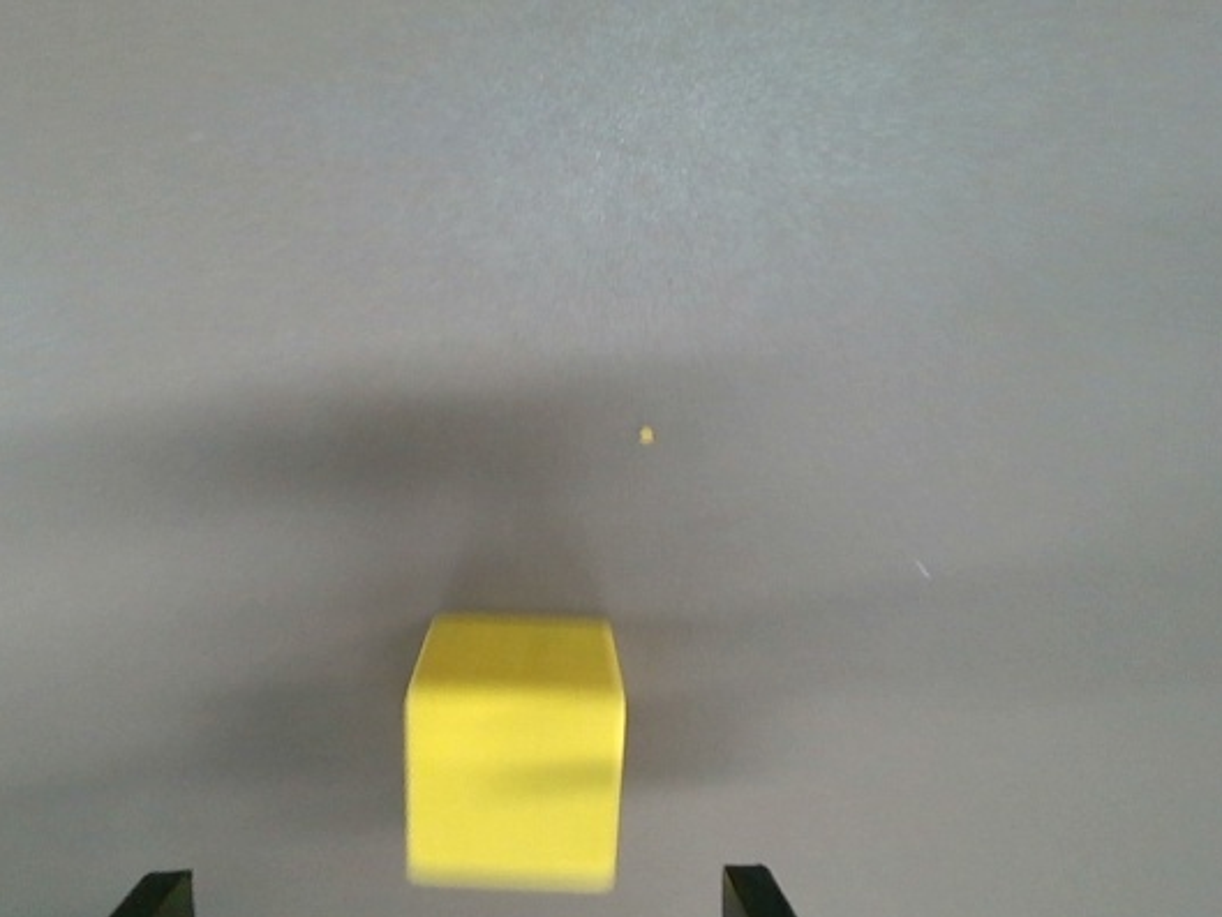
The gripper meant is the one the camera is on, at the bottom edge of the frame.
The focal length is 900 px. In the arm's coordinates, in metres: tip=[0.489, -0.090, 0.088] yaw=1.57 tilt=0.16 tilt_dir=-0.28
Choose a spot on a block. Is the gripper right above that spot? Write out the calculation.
Block: at (513, 749)
Where the gripper would land: (477, 768)
Gap right in the image ≈ 0.009 m
Gap up in the image ≈ 0.005 m
Image right, in the arm's axes = (cos(yaw), sin(yaw)) = (cos(1.57), sin(1.57)) = (0.001, 1.000)
Image up, in the arm's axes = (-sin(yaw), cos(yaw)) = (-1.000, 0.001)
Move = gap right · image right + gap up · image up = 0.009 · (0.001, 1.000) + 0.005 · (-1.000, 0.001) = (-0.005, 0.009) m
Target = tip + move = (0.489, -0.090) + (-0.005, 0.009) = (0.484, -0.081) m
Distance to move = √((-0.005)² + 0.009²) = 0.010 m
Lined up (within 0.02 m)? 0.010 < 0.02, so yes
